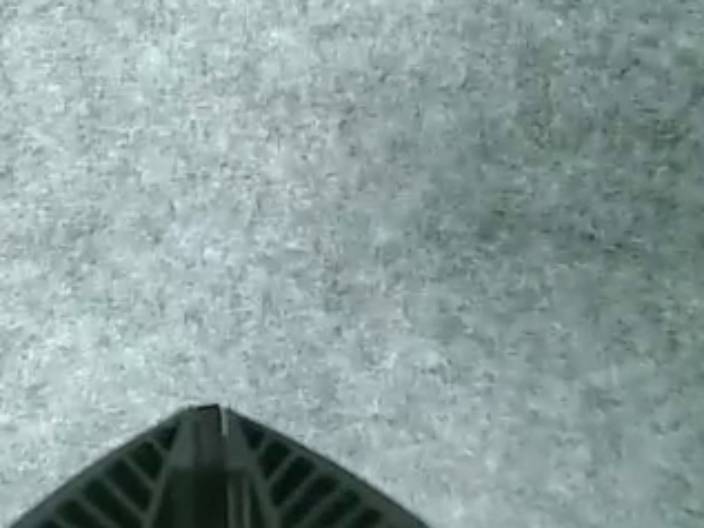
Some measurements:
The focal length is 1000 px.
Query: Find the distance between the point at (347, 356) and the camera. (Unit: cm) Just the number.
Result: 22
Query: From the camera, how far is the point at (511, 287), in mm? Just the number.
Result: 224
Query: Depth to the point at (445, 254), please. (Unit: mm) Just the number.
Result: 224
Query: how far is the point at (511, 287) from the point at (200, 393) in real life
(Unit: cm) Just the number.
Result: 7
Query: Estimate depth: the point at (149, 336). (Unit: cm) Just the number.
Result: 22
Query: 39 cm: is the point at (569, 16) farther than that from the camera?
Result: no
